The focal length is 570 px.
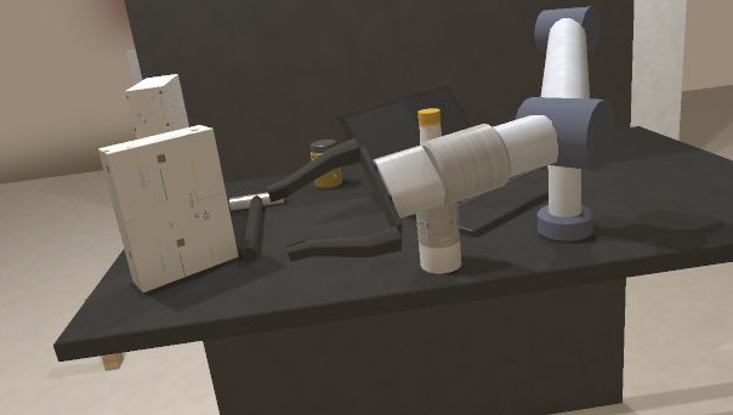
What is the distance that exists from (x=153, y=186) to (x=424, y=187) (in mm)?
518

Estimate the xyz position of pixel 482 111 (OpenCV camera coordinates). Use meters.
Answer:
(0.292, -0.244, 1.438)

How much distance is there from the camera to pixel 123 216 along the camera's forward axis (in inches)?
32.47

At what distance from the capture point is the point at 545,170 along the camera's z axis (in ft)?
3.803

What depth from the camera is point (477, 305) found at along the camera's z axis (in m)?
1.629

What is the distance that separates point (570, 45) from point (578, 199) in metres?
0.278

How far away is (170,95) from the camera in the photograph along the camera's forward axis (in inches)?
39.30

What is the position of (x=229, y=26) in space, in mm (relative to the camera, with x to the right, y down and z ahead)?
(-320, -424, 1304)

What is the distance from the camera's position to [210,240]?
918 millimetres

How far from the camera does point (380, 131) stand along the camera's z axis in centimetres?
113.0

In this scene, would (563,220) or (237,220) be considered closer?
(563,220)

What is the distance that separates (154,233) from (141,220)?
3.0 centimetres

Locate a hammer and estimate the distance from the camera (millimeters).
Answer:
(253, 220), 1040 millimeters

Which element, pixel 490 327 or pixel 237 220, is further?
pixel 490 327

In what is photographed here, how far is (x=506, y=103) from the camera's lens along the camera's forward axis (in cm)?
143.8

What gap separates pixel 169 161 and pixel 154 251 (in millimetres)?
140

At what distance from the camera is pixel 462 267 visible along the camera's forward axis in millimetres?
835

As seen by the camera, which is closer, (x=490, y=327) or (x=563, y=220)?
(x=563, y=220)

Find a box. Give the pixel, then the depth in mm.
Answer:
(170, 204), 864 mm
